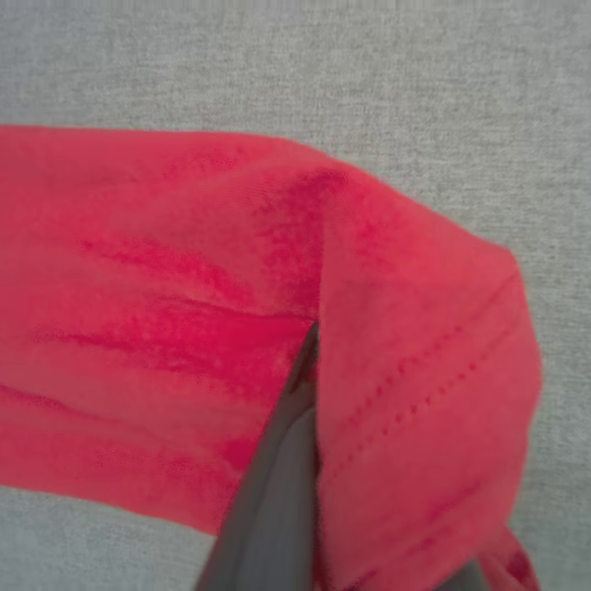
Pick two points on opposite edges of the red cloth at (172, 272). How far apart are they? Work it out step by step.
Real size ~ 13.2 cm
Endpoints: (161, 516), (179, 133)
Size in the image = sqrt((179 - 161)**2 + (516 - 133)**2) = 383 px
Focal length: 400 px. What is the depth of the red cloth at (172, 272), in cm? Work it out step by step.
Depth = focal length * real size / size in the image = 400 * 13.2 / 383 = 13.8 cm
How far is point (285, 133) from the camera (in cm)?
13.2
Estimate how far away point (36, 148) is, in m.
0.14
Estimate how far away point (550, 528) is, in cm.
12.0
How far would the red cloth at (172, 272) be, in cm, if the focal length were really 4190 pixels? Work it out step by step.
Depth = focal length * real size / size in the image = 4190 * 13.2 / 383 = 144.4 cm
